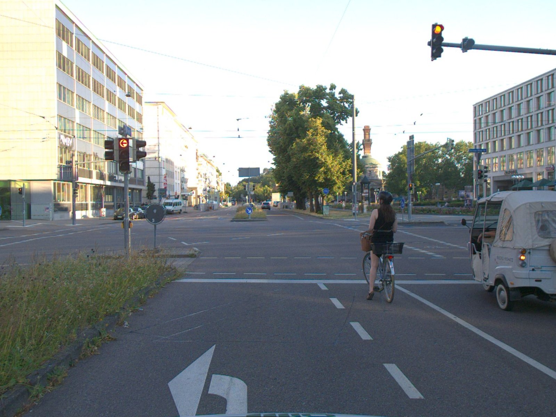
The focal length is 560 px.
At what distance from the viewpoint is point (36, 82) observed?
58467mm

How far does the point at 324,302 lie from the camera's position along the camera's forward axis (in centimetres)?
899

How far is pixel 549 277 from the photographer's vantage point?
26.7ft

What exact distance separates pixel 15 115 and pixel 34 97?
2.69 meters

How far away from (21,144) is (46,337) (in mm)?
58930

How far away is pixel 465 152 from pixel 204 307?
3134cm

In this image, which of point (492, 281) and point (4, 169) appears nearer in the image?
point (492, 281)

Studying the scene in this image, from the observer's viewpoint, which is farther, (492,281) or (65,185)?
(65,185)

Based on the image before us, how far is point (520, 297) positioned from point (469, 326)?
1528 mm

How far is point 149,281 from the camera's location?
9.35 m

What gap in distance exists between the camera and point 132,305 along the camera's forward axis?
761 cm

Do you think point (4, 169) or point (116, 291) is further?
point (4, 169)

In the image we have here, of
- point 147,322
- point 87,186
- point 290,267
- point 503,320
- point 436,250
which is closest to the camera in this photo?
point 147,322

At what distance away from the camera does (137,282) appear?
9184 millimetres

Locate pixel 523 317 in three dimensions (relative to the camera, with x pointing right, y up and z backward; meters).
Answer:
(3.44, -1.45, -7.98)

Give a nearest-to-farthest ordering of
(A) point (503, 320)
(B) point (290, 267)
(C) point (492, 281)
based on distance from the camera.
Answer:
(A) point (503, 320)
(C) point (492, 281)
(B) point (290, 267)

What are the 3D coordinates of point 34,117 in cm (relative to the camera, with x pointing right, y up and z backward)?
(-2572, 918, -5856)

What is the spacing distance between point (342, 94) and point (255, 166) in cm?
2645

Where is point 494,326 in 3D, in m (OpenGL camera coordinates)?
(2.81, -1.45, -7.38)

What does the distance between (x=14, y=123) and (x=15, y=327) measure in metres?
60.4

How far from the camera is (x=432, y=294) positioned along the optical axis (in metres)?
10.0

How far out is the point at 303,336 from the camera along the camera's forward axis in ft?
22.0

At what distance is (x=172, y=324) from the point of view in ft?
23.5
